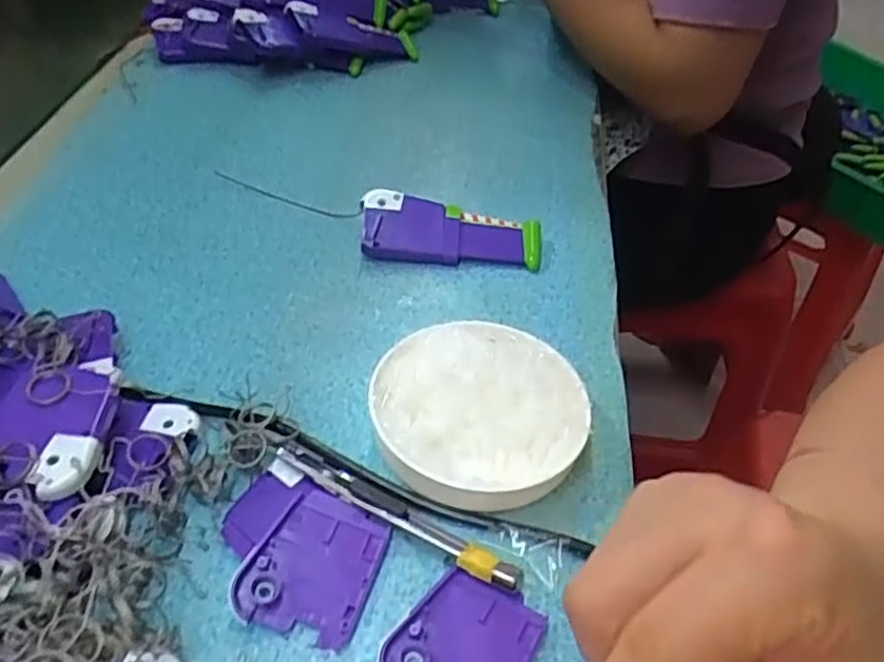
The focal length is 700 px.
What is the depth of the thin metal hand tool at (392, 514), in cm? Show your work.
Edges: (281, 447), (521, 587)
True span parallel to the image plane: about 12.7 cm
Apparent span = sqrt((521 - 281)^2 + (587 - 447)^2) = 278 px
Depth = focal length * true span / apparent span = 700 * 12.7 / 278 = 32.0 cm
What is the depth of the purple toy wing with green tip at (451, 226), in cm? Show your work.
Edges: (362, 222), (542, 238)
True span parallel to the image plane: about 12.1 cm
Apparent span = sqrt((542 - 362)^2 + (238 - 222)^2) = 181 px
Depth = focal length * true span / apparent span = 700 * 12.1 / 181 = 46.8 cm
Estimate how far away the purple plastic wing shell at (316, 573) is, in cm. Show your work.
Edges: (223, 522), (374, 581)
True span parallel to the image plane: about 7.1 cm
Apparent span = sqrt((374 - 223)^2 + (581 - 522)^2) = 162 px
Depth = focal length * true span / apparent span = 700 * 7.1 / 162 = 30.7 cm
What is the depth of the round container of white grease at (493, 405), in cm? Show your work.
Edges: (368, 412), (592, 412)
True span parallel to the image plane: about 11.3 cm
Apparent span = 592 - 368 = 224 px
Depth = focal length * true span / apparent span = 700 * 11.3 / 224 = 35.3 cm
